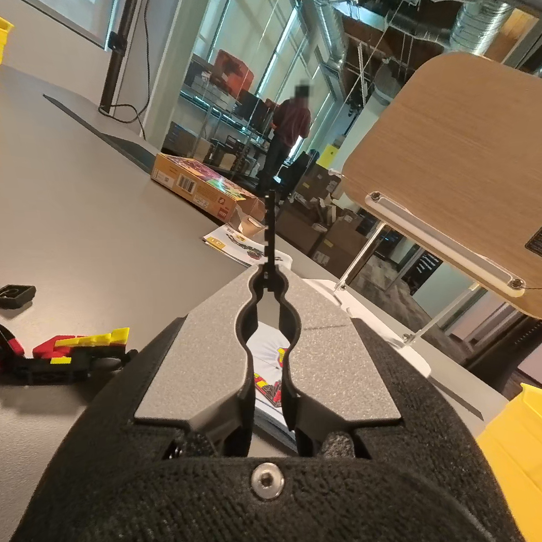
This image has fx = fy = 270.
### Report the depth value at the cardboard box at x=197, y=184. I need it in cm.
47.6 centimetres.

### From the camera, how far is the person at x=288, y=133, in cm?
454.2 centimetres.

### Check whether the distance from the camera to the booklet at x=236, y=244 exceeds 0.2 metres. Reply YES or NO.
YES.

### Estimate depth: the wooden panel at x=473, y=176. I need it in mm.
359 millimetres.

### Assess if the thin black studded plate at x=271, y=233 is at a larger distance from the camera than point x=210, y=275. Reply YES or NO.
NO.

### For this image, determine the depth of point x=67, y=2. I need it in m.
2.441 metres.

